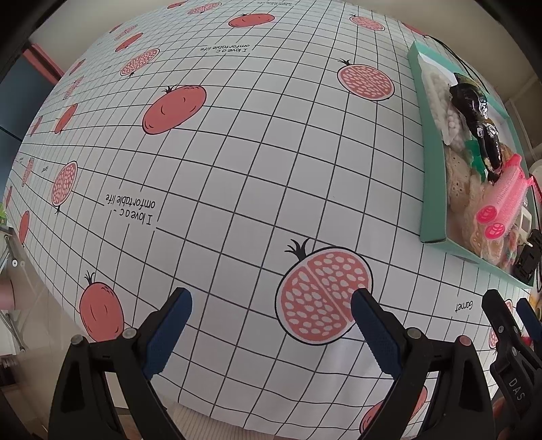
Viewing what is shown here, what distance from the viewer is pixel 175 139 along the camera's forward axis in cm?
15.8

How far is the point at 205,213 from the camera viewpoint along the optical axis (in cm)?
14.5

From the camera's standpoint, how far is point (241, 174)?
0.148 m

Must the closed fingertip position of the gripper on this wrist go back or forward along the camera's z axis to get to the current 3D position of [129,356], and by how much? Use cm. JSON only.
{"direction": "back", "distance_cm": 7.9}

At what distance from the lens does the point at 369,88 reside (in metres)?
0.154

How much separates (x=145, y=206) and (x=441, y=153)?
241 mm

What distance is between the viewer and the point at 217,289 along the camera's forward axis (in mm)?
137

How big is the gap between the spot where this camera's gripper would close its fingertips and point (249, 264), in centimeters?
2.1

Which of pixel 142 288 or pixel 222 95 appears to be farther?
pixel 222 95

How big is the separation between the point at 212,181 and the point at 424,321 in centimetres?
20.0

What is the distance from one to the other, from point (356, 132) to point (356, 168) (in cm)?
3.5

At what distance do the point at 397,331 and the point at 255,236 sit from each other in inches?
4.07

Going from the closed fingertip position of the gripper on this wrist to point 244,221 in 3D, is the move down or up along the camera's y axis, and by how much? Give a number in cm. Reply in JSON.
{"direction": "up", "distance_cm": 4.3}

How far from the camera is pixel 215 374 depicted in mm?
128

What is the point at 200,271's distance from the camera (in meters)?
0.139

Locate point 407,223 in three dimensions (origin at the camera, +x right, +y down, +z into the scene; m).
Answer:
(0.104, -0.007, 0.134)

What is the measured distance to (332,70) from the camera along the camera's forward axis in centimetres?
16.0

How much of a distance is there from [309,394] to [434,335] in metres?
0.115

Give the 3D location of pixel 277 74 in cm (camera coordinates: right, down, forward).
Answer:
(0.7, -15.8, 16.2)

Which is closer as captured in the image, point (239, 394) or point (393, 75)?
point (239, 394)

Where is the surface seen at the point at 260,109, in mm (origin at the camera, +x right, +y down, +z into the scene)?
(-8, -107, 156)

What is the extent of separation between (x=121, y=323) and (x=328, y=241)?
7.33 inches

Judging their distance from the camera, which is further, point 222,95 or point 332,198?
point 222,95

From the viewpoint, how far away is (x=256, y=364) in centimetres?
12.7

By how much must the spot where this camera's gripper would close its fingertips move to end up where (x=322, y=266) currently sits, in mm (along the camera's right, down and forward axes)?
(35, -13, 4)
